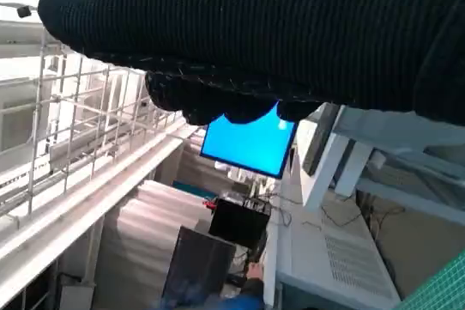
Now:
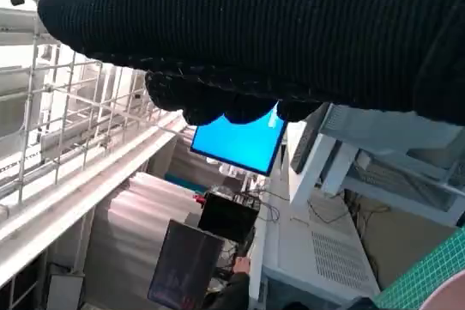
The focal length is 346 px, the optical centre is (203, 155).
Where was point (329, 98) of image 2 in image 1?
on the gripper
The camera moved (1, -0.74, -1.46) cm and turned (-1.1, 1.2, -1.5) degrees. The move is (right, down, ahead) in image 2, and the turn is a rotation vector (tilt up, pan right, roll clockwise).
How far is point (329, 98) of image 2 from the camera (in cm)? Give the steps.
Match in image 1: it moves with the camera, so can't triangulate
Depth by eye ≈ 6.4 cm
